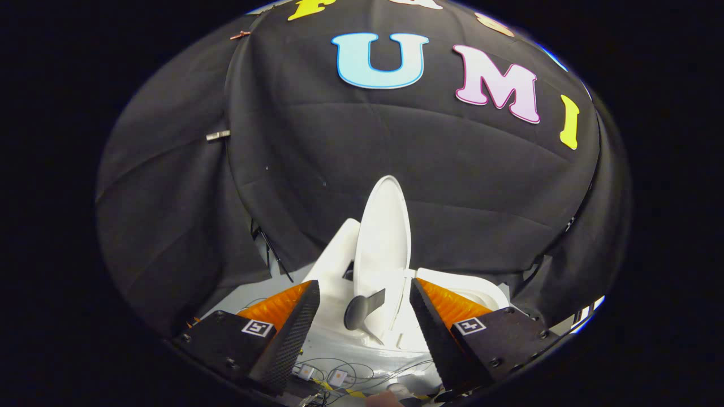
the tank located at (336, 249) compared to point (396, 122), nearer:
the tank located at (336, 249)
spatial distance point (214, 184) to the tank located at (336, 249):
29.4 in
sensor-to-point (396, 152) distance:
24.9 in
